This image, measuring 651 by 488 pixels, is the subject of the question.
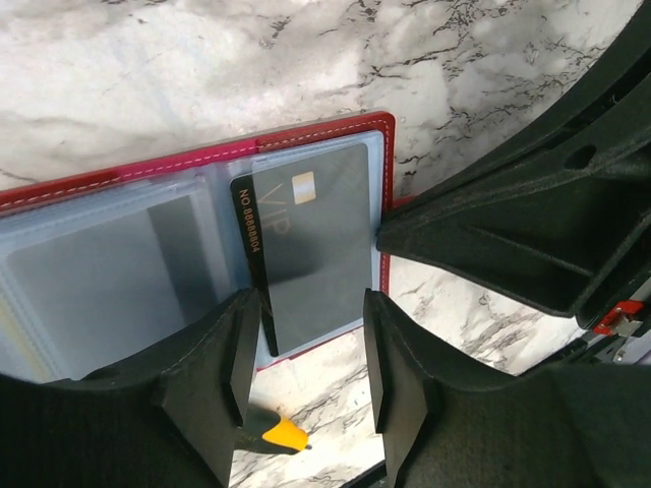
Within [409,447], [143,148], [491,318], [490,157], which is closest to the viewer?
[409,447]

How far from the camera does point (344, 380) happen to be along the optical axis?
0.743 ft

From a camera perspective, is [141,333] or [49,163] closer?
[49,163]

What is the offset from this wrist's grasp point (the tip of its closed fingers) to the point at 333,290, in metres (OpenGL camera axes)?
(0.009, 0.001, -0.026)

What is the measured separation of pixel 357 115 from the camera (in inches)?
5.98

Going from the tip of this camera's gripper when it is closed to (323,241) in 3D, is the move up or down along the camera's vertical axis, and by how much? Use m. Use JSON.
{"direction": "up", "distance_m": 0.022}

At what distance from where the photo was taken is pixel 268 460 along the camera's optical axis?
0.729ft

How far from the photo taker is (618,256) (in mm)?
128

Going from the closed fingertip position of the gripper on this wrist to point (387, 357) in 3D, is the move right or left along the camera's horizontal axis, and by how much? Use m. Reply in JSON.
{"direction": "right", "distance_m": 0.022}

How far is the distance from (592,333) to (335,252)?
411 millimetres

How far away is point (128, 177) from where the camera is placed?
11.8cm

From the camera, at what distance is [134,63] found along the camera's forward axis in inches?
4.23

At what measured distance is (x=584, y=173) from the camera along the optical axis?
117 millimetres

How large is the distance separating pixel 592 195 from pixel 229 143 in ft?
0.398

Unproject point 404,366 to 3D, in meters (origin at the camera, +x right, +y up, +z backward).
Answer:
(0.015, -0.024, -0.080)

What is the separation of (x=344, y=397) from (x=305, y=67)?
17.9 cm

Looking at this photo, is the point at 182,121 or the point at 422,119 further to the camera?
the point at 422,119

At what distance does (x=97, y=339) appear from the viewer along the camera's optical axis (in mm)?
127

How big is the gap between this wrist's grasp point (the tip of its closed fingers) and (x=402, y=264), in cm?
7.4

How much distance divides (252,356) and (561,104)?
139mm

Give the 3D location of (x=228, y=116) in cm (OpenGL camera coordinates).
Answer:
(-3.2, 4.2, -12.7)

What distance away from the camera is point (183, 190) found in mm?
122

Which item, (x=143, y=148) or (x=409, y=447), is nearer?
(x=409, y=447)

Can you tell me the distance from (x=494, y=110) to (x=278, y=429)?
0.187 meters

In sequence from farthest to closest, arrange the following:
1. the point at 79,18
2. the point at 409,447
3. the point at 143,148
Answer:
the point at 143,148 > the point at 79,18 > the point at 409,447

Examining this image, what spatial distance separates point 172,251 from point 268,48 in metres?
0.071

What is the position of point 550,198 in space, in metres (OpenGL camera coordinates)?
(0.076, 0.017, -0.136)
